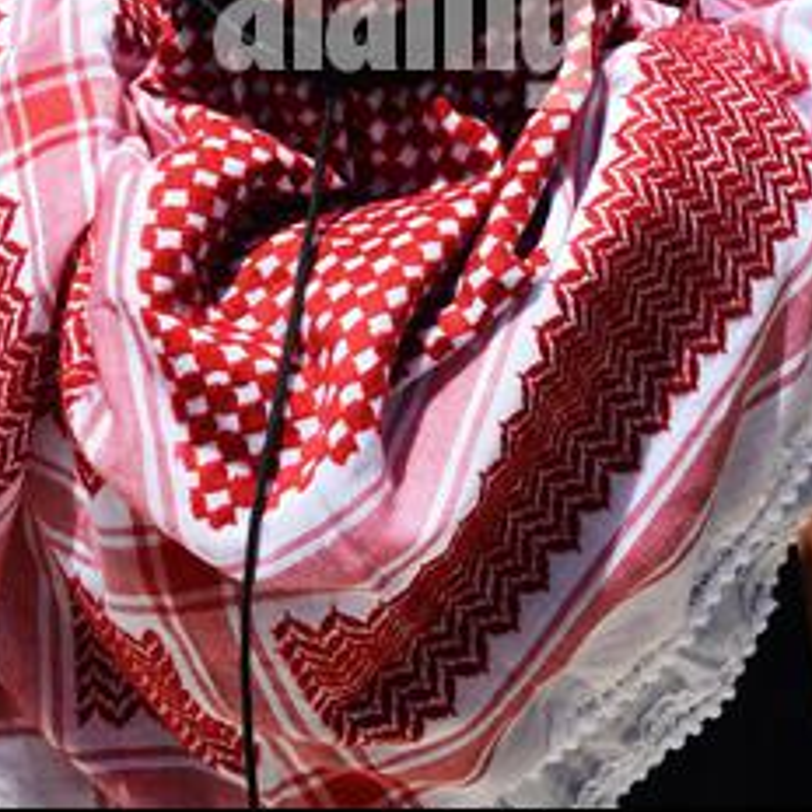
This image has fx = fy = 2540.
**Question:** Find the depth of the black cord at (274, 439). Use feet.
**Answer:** About 4.0 feet.

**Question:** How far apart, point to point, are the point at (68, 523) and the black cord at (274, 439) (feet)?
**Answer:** About 0.5 feet.

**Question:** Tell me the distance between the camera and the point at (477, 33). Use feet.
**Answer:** About 4.2 feet.

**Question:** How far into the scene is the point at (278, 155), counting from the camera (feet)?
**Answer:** About 4.2 feet.

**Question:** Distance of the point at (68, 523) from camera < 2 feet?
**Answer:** No.

